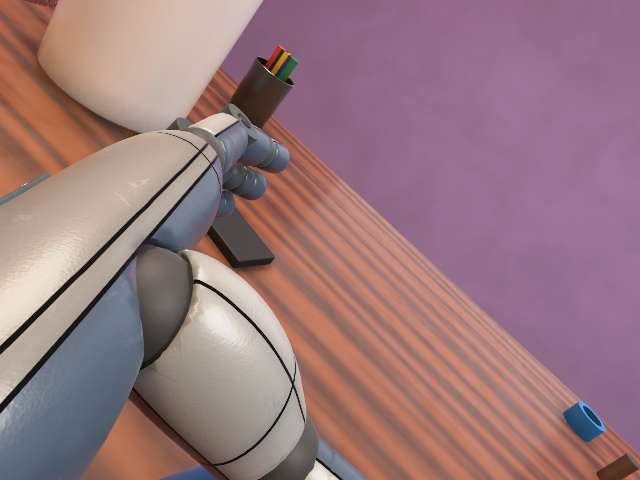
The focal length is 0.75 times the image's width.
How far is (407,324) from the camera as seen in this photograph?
2.082 feet

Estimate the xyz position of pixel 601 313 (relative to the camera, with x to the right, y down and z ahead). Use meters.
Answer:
(1.770, 0.462, 3.056)

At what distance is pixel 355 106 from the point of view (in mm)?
3305

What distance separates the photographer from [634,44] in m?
2.70

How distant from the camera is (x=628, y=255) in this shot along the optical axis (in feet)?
9.63

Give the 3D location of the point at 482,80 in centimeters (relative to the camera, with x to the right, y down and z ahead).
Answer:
(100.4, -98.6, 300.4)

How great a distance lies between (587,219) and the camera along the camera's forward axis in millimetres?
2970

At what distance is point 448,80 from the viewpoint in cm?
307.0

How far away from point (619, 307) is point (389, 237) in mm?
2802

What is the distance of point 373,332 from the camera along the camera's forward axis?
0.56 m

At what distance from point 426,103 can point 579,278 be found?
1471mm

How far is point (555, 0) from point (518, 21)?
213mm

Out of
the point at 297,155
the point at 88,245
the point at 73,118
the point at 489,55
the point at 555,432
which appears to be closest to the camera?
the point at 88,245

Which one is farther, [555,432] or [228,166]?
[555,432]

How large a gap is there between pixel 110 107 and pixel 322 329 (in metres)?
0.32

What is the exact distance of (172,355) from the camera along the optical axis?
7.9 cm

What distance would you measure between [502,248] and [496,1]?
4.945ft

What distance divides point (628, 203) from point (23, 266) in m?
3.38

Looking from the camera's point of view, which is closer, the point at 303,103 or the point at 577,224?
the point at 577,224

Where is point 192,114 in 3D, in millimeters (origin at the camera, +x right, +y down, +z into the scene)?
(-182, -180, 695)

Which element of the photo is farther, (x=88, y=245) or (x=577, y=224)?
(x=577, y=224)

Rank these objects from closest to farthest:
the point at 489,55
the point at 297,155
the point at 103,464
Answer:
the point at 103,464 → the point at 297,155 → the point at 489,55

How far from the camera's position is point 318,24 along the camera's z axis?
3273 millimetres
